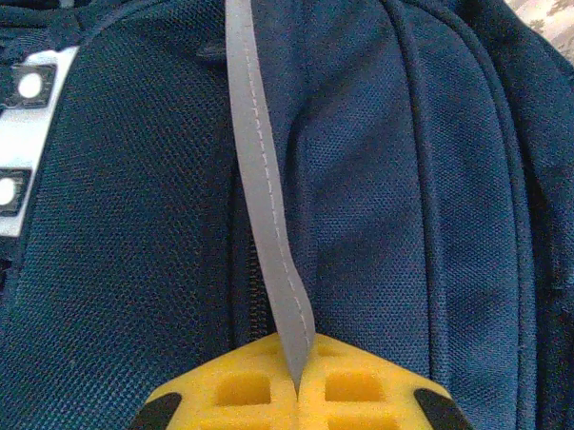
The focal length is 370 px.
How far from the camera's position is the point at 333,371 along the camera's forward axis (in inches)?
2.79

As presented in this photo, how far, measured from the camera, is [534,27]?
1.344 feet

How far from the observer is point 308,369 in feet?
0.23

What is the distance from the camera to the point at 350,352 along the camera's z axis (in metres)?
0.08

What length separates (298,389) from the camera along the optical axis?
0.214 ft

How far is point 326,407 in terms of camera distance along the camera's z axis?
0.06m

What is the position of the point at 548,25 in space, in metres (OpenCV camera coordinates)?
(0.292, -0.212, 0.406)

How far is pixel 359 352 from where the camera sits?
7.7 centimetres

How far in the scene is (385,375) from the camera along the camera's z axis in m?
0.07

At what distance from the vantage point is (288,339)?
7.3 centimetres

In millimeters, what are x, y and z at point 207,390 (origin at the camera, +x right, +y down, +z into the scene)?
(-14, 31, 66)

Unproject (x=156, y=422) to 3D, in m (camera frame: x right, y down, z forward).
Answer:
(-0.020, 0.032, 0.057)
